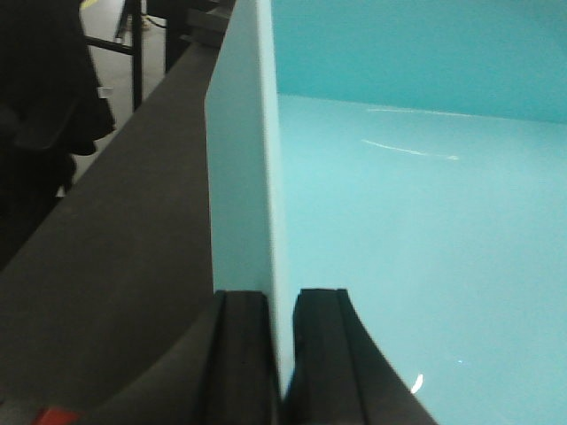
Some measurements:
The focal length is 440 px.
Query: Kindly provide the distance between the conveyor start at <116, 256> and the blue bin at <416, 231>. Answer in millimetres. No need to be exact. Just the number.
Result: 410
Query: Estimate, in the real 3D scene, the distance from point <314, 235> to point <411, 28>. Answer in millimetres. No need to be exact. Just the number.
Result: 121
Query: Can you tell me whether the blue bin at <416, 231> or the conveyor start at <116, 256> is closer to the camera?
Result: blue bin
Query: Identify whichever of point <243, 127> and point <129, 167> lies farther from the camera.
Result: point <129, 167>
Query: Quick one: depth of point <24, 261> in millimetres? No need to be exact. Just the number.
Result: 514
Query: Based on this photo, what's the distance between point <129, 167> and point <243, 127> in millimetres? No need to be exact. Just the number.
Result: 588
Query: For the log: distance between point <179, 294> and point <94, 205> in millimetres? No need to be exact. Just the number.
Result: 196
